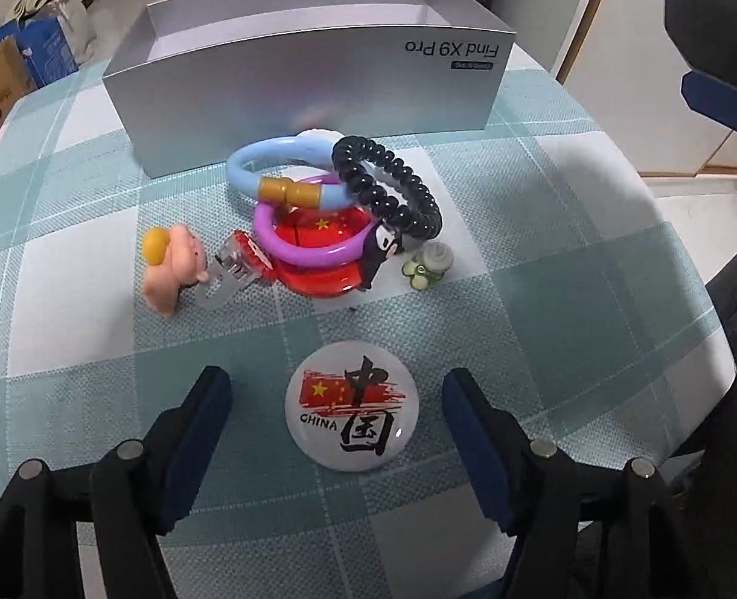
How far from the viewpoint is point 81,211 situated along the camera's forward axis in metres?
0.143

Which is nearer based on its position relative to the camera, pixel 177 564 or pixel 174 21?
pixel 177 564

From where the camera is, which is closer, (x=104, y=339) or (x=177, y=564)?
(x=177, y=564)

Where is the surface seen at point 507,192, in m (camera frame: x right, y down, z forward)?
(0.069, -0.051, 0.167)

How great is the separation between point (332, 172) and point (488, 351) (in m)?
0.100

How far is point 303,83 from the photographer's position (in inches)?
5.35

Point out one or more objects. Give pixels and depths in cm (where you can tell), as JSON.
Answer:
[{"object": "blue ring", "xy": [275, 168]}, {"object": "purple ring", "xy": [311, 256]}, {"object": "black coil bracelet", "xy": [387, 186]}, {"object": "round white badge", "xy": [352, 418], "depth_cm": 11.2}, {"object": "small green charm", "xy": [426, 264], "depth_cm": 13.4}]

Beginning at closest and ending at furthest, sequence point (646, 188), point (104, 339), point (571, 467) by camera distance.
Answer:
point (571, 467) < point (104, 339) < point (646, 188)

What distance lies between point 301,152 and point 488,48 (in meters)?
0.102

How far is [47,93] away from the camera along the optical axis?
18.8cm

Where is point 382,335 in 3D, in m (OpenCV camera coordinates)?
(0.005, 0.013, 0.132)

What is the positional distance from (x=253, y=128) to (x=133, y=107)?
0.185 ft

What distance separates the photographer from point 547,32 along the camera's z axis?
0.334 meters

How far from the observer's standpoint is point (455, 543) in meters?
0.102

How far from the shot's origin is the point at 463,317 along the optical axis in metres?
0.137

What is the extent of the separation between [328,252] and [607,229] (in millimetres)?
148

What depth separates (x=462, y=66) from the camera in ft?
0.475

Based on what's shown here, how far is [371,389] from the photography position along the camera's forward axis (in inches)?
4.57
